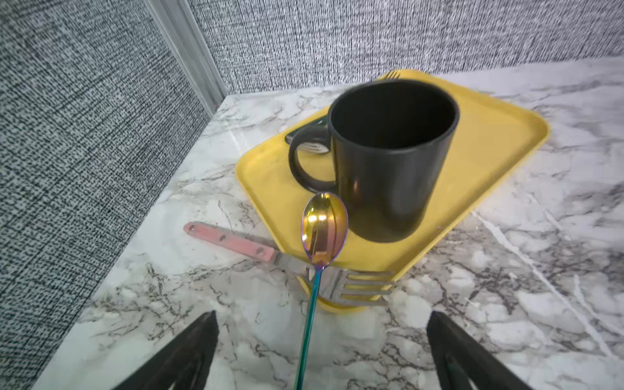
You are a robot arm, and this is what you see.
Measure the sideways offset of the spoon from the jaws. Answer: 0.4 cm to the right
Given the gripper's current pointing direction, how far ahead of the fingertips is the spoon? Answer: 8.3 cm
